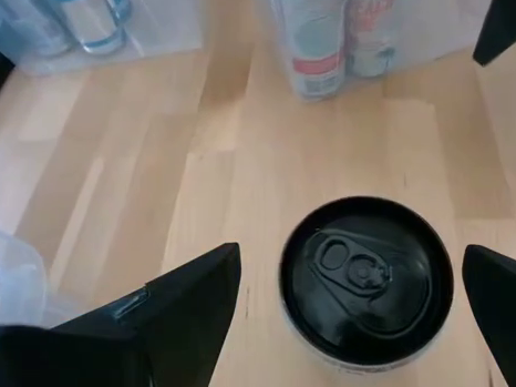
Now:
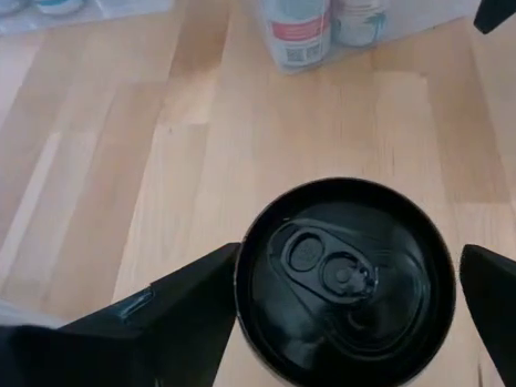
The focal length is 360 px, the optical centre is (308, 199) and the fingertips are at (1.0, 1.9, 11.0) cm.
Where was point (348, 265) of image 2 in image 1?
[368, 265]
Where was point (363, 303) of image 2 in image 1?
[380, 294]
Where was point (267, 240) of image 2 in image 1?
[302, 245]
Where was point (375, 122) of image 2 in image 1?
[387, 146]
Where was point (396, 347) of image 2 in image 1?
[407, 328]
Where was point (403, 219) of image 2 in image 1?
[412, 229]
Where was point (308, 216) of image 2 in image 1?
[335, 227]
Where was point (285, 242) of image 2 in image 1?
[317, 247]
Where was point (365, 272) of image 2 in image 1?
[382, 270]
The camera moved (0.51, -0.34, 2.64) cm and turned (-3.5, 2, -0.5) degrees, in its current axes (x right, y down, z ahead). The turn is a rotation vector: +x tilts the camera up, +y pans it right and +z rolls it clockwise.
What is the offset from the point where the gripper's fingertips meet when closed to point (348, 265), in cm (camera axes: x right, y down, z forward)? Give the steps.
Same point in image 1: (368, 265)
Lens distortion: small
Corrected for the turn = (368, 265) rotated by (3.5, -2, 0.5) degrees = (354, 243)
Disparity in y = 243 - 265 = -22 px
Pixels from centre = 243 - 199 = 44 px
Depth = (focal length * move down - pixels from centre * move ahead) / disparity = (360 * (-0.34) - 44 * 2.64) / (-22) = (-122.4 - 116.16) / (-22) = -238.56 / (-22) = 10.8 cm
Right of the camera = (x - centre x) * depth / focal length = (348 - 308) * 10.8 / 360 = 1.2 cm
Down from the camera = (y - centre y) * depth / focal length = (265 - 199) * 10.8 / 360 = 2.0 cm
Offset = (right, down, depth) - fingertips = (1.2, 2.0, 10.8) - (1.0, 1.9, 11.0) = (0.2, 0.1, -0.2) cm
Between the fingers? yes
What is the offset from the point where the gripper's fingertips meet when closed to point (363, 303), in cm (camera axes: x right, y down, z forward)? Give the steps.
Same point in image 1: (380, 294)
Lens distortion: small
Corrected for the turn = (380, 294) rotated by (3.5, -2, 0.5) degrees = (365, 271)
Disparity in y = 271 - 303 = -32 px
Pixels from centre = 271 - 199 = 72 px
Depth = (focal length * move down - pixels from centre * move ahead) / disparity = (360 * (-0.34) - 72 * 2.64) / (-32) = (-122.4 - 190.08) / (-32) = -312.48 / (-32) = 9.8 cm
Right of the camera = (x - centre x) * depth / focal length = (363 - 308) * 9.8 / 360 = 1.5 cm
Down from the camera = (y - centre y) * depth / focal length = (303 - 199) * 9.8 / 360 = 2.8 cm
Offset = (right, down, depth) - fingertips = (1.5, 2.8, 9.8) - (1.0, 1.9, 11.0) = (0.5, 0.9, -1.2) cm
Between the fingers? yes
